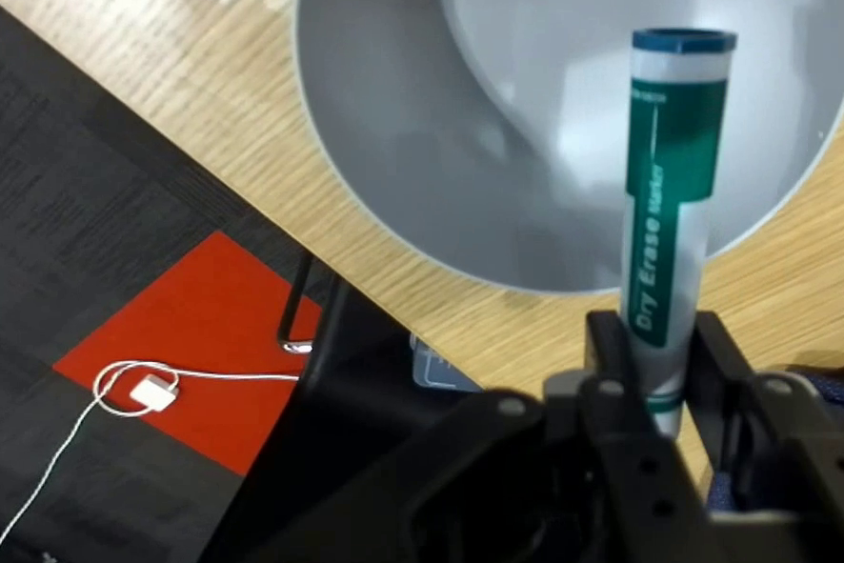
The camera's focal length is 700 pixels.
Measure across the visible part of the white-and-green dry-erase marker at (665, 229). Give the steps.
Actual size ≈ 1.7 cm
Opposite edges: (625, 224), (709, 235)
Size in pixels = sqrt((709 - 625)^2 + (235 - 224)^2) = 85 px
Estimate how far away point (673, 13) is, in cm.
25.8
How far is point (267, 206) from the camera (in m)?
0.317
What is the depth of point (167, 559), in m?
1.775
